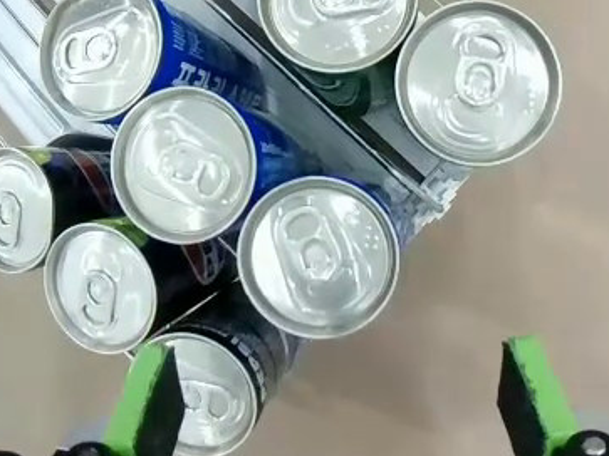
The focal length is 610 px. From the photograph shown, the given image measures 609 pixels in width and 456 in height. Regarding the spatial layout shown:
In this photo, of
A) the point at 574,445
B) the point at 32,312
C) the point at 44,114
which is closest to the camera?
the point at 574,445

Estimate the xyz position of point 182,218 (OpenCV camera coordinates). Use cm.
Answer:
(-4.0, -0.3, 19.8)

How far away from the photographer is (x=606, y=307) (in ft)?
1.018

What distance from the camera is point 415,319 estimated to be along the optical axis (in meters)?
0.331

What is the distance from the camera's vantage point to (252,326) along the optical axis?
0.815 ft

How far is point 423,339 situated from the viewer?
1.089ft

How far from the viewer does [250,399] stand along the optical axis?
0.722ft

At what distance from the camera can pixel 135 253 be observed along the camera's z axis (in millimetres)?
220

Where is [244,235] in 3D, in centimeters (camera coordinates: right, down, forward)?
(-1.9, 0.3, 19.2)

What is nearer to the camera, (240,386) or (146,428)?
(146,428)

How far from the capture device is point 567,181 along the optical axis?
1.006ft

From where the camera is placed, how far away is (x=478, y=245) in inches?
12.60

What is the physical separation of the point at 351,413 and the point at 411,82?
226mm

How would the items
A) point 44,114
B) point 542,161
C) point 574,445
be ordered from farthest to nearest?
1. point 44,114
2. point 542,161
3. point 574,445

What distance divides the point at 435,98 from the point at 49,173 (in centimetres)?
15.3

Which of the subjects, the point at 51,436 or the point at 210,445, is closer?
the point at 210,445

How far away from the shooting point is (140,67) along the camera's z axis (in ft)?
0.650

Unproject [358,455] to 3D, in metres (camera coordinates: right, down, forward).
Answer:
(0.031, 0.138, 0.347)

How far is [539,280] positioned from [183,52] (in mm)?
224

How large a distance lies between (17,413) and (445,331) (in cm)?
30.3

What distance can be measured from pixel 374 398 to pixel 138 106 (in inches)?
8.81

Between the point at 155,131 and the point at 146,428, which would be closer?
the point at 146,428

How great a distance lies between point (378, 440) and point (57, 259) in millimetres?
214
